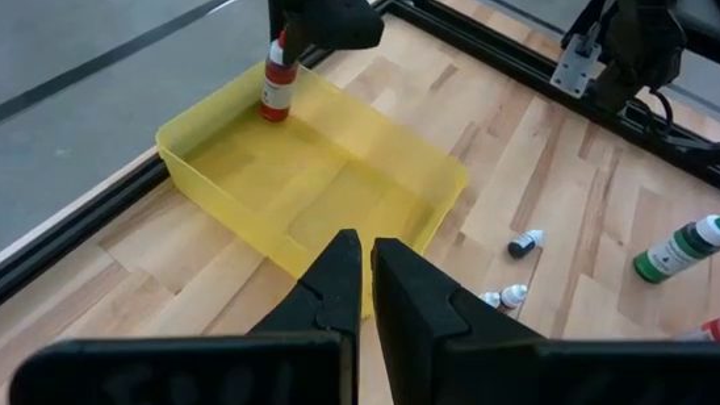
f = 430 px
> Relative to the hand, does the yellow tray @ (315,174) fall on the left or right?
Left.
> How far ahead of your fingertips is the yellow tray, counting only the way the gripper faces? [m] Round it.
0.35 metres.
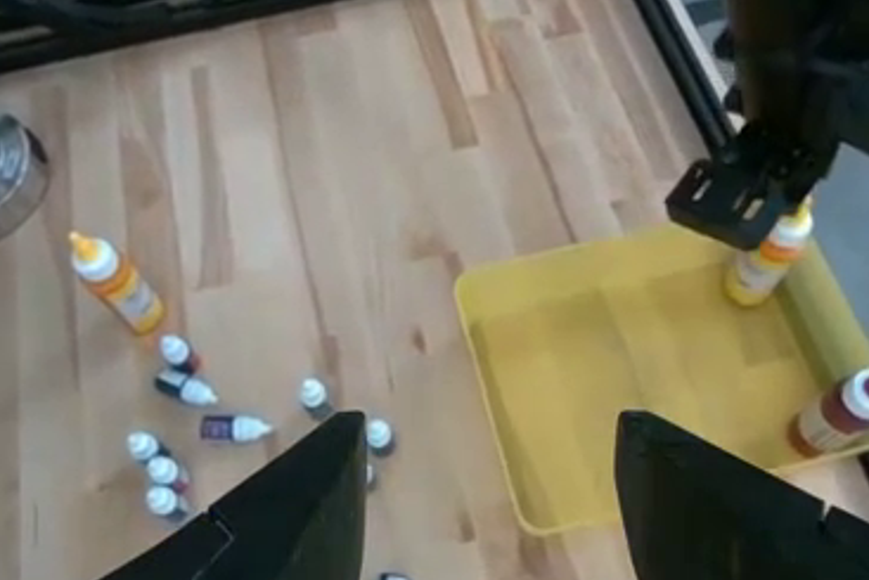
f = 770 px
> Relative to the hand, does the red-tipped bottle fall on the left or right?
Right.
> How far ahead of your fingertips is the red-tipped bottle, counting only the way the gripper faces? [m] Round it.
0.32 metres.
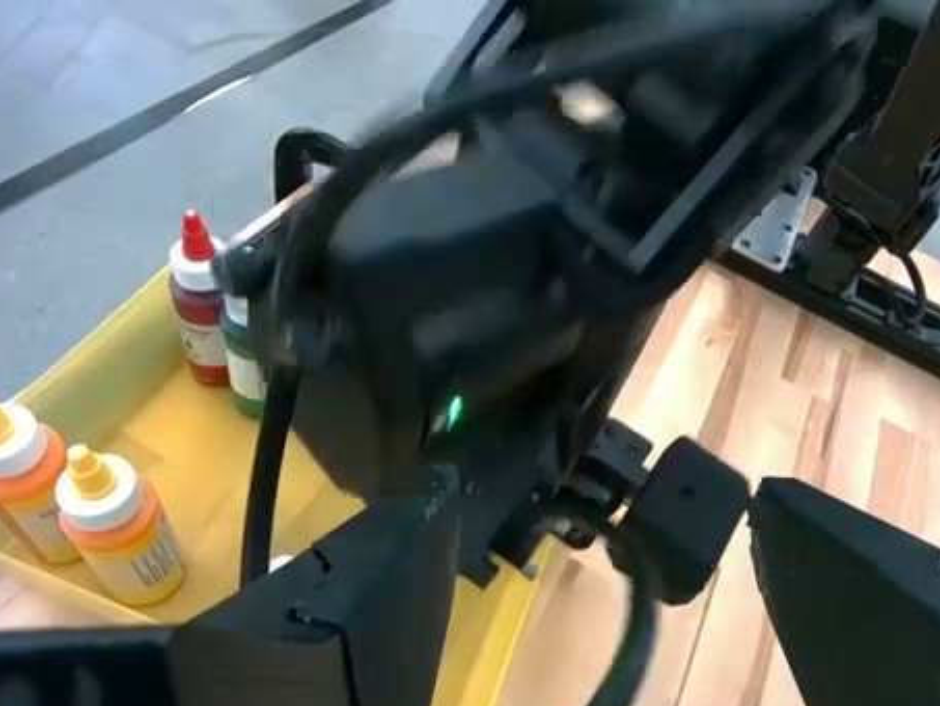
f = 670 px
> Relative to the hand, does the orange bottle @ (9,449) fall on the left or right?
Left.
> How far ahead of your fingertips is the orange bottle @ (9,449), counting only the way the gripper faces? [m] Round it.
0.14 metres.
